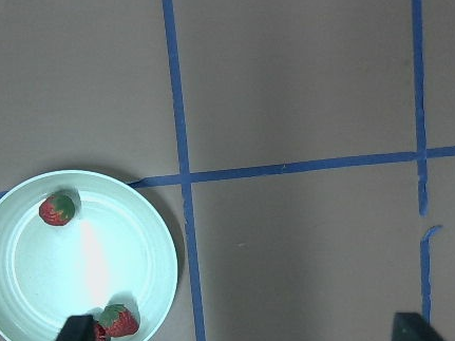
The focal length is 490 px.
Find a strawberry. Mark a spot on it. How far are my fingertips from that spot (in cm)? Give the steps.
Where the fingertips would meet: pixel (242, 327), depth: about 15.9 cm
Strawberry: pixel (117, 320), depth: about 47.9 cm
Forward = object depth - fingertip depth = 47.9 - 15.9 = 32.0 cm
Right of the fingertips: about -9.8 cm
Down from the fingertips: about 7.1 cm
Total distance = sqrt(forward^2 + right^2 + down^2) = sqrt(32.0^2 + (-9.8)^2 + 7.1^2) = 34.2 cm
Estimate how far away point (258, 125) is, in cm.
48.7
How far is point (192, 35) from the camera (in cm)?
47.4
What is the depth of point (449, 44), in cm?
48.0
